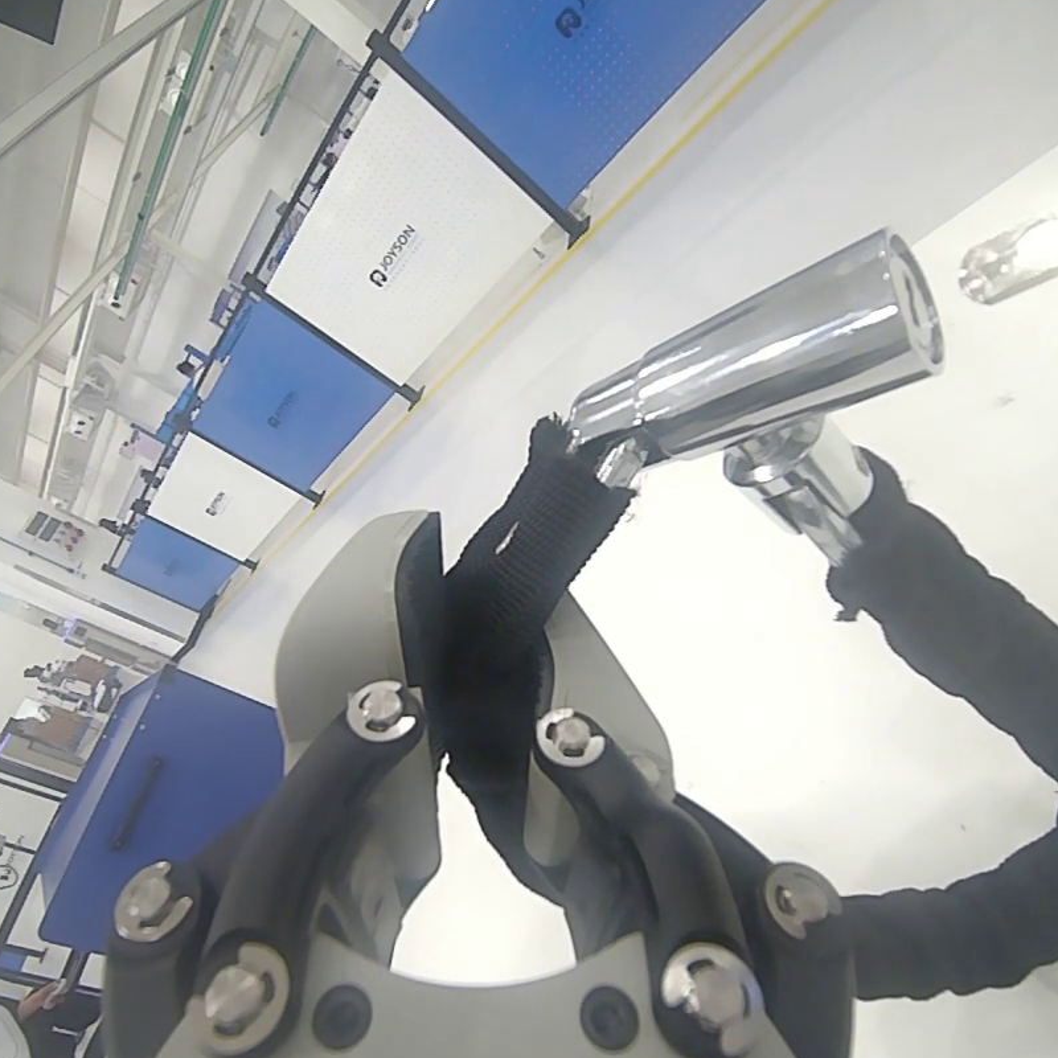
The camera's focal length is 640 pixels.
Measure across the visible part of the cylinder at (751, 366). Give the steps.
True span: about 1.9 cm
Edge pixels: (730, 309), (773, 427)
Apparent span = sqrt((773 - 730)^2 + (427 - 309)^2) = 126 px
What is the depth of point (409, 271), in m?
3.387
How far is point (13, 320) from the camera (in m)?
5.163
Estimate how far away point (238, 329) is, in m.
3.816
